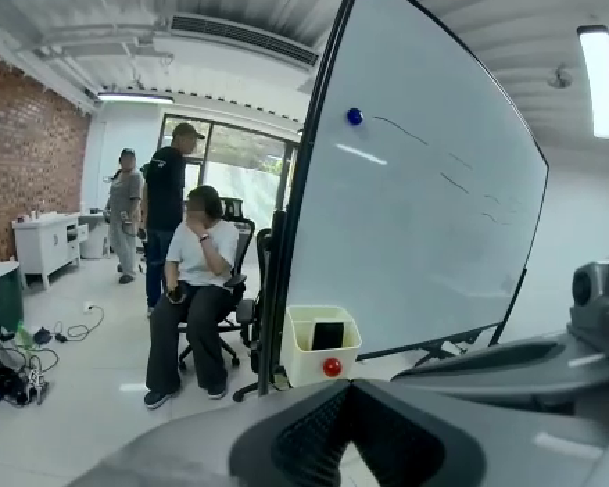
- Point to any box, then give the depth in meters.
- (300, 354), 0.289 meters
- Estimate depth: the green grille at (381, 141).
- No green grille in view
